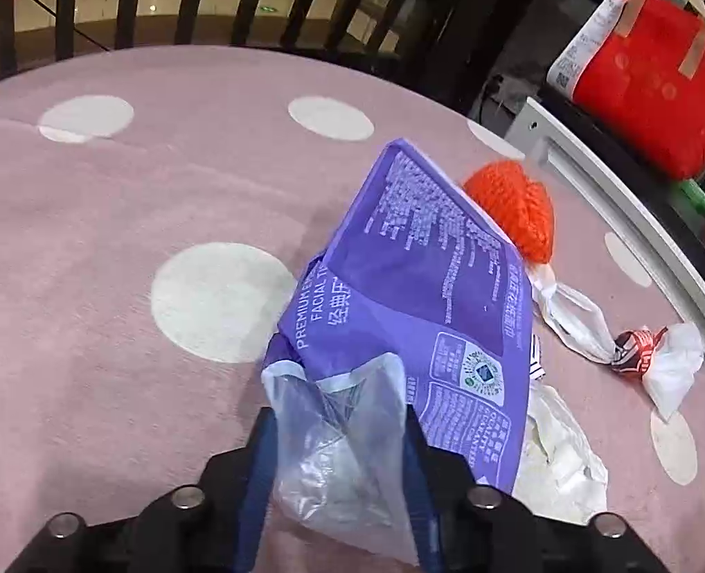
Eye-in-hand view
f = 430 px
Query: Distance, the purple facial-tissue pack near 422,276 to pixel 614,158?
1: 317 mm
2: 545 mm
Result: 2
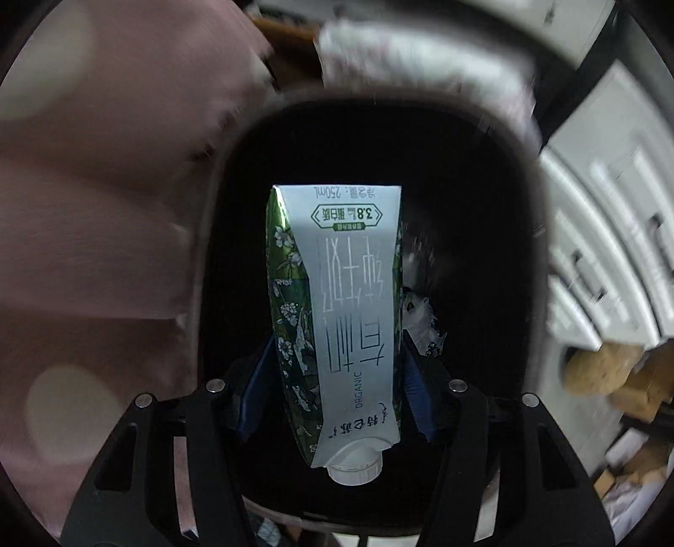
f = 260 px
Query: Distance, the black bin near 485,202 to the dark bin near 497,177?
1: 32 mm
2: 64 mm
Result: 1
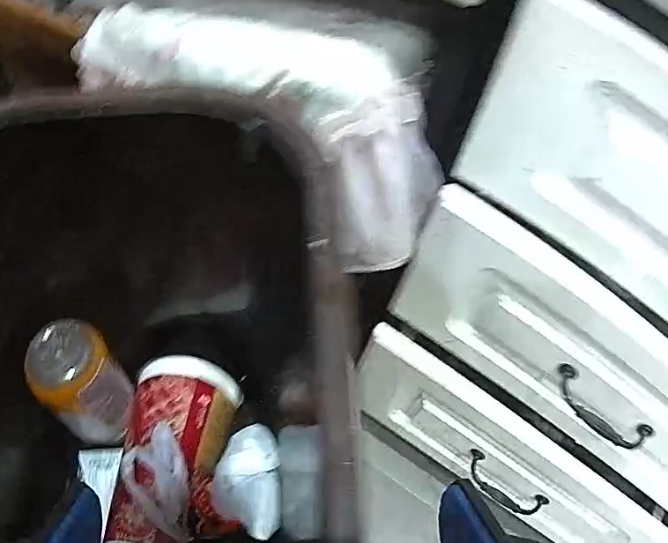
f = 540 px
Query: Distance, the orange-capped bottle near 77,375 to pixel 428,373?
1: 162 mm
2: 331 mm
Result: 2
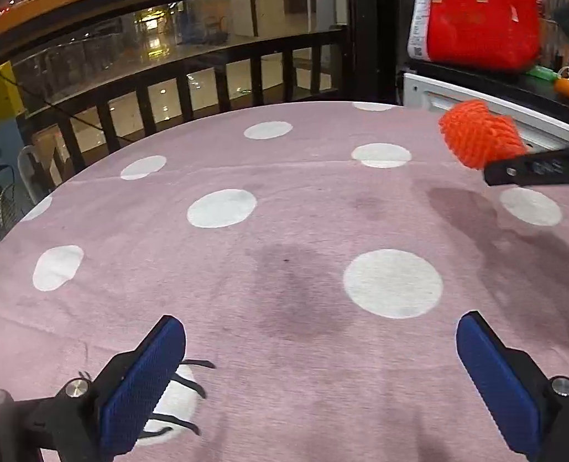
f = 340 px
Query: Distance, the tablecloth near 298,248 to pixel 220,389?
1: 131 mm
2: 266 mm
3: 187 mm
Result: 1
